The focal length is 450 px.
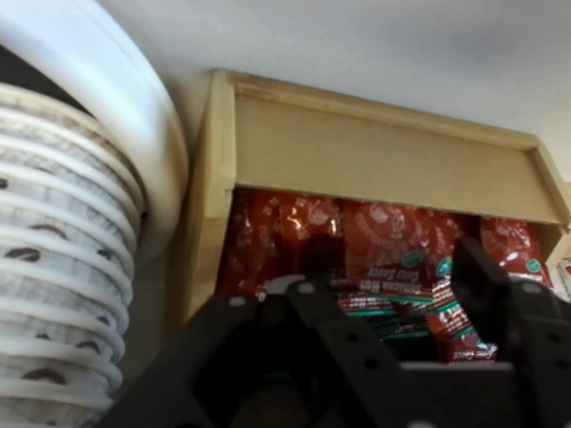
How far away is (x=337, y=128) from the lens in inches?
6.93

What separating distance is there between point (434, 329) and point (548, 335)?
0.273 feet

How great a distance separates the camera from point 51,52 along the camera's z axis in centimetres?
11.9

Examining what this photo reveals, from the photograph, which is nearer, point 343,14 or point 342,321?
point 342,321

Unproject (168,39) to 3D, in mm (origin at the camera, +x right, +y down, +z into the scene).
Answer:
(-40, -60, 156)

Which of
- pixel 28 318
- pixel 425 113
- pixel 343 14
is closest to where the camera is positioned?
pixel 28 318

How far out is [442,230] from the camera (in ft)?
0.578

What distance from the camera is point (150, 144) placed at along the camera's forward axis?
0.154 meters

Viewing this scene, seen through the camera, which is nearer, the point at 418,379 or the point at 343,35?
the point at 418,379

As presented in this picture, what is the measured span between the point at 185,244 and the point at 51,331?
71 millimetres

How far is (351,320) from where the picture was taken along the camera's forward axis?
10.1 cm

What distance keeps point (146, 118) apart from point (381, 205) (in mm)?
87

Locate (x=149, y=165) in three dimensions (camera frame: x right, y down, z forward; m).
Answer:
(-0.048, -0.017, 0.159)

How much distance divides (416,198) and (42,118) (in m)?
0.129

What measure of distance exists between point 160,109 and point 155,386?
98 millimetres

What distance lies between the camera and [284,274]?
16.0 centimetres

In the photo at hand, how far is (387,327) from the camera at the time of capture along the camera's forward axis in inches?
7.63

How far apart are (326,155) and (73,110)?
8.5 centimetres

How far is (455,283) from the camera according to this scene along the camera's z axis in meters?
0.161

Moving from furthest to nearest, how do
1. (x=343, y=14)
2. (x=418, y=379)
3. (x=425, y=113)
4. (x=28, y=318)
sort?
(x=425, y=113) → (x=343, y=14) → (x=28, y=318) → (x=418, y=379)

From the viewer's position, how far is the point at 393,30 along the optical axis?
0.521 ft

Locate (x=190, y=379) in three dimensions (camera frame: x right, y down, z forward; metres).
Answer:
(-0.019, 0.033, 0.090)

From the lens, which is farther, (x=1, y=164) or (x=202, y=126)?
(x=202, y=126)
